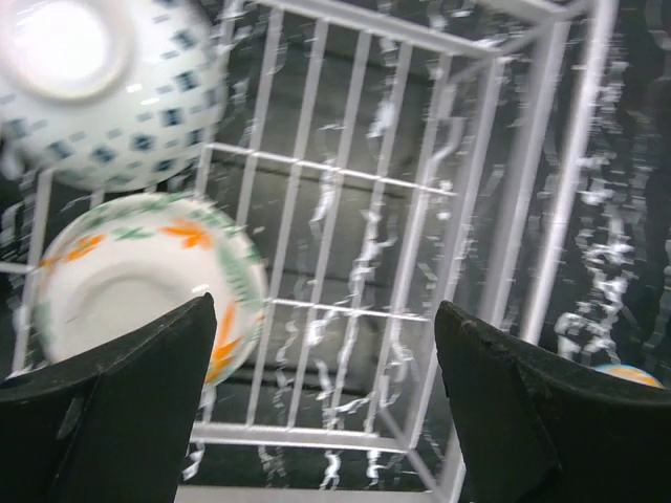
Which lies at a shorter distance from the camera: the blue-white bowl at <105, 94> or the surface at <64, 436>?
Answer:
surface at <64, 436>
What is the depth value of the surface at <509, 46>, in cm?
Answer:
22.9
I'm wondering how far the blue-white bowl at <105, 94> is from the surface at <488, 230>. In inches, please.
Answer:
10.6
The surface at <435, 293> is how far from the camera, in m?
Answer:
0.317
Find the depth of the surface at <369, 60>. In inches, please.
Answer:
11.3
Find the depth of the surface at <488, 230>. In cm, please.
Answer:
32.0
